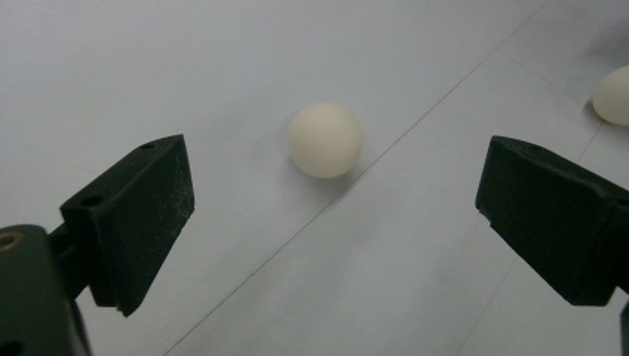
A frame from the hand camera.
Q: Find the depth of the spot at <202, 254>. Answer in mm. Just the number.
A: 155
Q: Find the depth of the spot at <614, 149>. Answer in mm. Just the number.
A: 219
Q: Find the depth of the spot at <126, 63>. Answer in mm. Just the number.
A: 209
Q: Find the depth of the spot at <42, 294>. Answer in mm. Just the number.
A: 48
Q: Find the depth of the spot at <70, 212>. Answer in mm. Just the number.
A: 59
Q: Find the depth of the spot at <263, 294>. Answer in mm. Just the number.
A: 150
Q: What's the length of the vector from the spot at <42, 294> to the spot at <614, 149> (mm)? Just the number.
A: 303
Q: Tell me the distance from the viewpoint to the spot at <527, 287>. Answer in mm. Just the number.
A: 165
